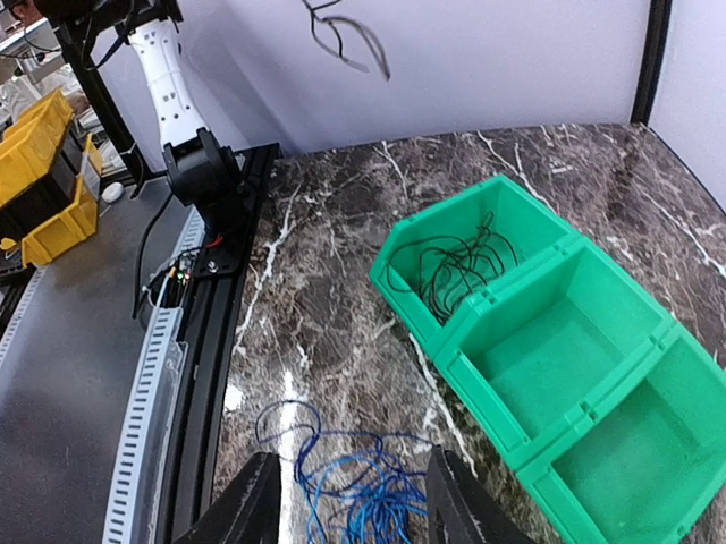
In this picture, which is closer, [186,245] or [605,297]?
[605,297]

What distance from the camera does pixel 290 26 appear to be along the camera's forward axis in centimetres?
50.8

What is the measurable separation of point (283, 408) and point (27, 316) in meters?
0.526

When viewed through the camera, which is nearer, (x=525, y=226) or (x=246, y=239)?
(x=525, y=226)

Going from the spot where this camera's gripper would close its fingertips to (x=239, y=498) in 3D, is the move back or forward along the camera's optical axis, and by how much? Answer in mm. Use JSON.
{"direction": "back", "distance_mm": 25}

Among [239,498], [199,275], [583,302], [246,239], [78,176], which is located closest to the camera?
[239,498]

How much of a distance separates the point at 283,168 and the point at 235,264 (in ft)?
0.711

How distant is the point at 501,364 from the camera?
33.8cm

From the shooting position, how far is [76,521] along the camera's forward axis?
11.26 inches

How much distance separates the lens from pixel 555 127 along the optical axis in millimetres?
580

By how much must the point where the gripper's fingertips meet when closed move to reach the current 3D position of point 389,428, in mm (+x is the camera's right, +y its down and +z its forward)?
(32, 86, 231)

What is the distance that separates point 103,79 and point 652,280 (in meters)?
0.896

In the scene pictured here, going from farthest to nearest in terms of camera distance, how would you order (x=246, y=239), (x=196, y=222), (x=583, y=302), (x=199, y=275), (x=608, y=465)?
(x=196, y=222) > (x=246, y=239) > (x=199, y=275) > (x=583, y=302) > (x=608, y=465)

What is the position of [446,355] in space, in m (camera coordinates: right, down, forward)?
(0.078, 0.069, 0.314)

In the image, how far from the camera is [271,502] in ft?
0.277

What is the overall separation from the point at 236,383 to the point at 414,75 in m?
0.527

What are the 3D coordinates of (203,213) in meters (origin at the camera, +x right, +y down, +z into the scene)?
(-0.198, -0.079, 0.488)

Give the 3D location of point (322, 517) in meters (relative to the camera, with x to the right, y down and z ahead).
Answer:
(-0.025, 0.205, 0.281)

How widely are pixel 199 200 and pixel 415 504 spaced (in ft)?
1.366

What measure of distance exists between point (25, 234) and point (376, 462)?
69.4 centimetres

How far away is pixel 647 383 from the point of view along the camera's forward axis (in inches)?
11.31

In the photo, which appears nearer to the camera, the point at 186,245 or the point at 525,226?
the point at 525,226

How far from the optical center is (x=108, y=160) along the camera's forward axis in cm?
81.3

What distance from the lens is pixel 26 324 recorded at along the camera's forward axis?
498 millimetres

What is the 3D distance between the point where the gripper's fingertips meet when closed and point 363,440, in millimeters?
248

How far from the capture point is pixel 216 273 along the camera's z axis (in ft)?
1.562

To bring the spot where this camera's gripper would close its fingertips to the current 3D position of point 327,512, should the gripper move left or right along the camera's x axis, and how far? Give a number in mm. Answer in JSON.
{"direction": "left", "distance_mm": 22}
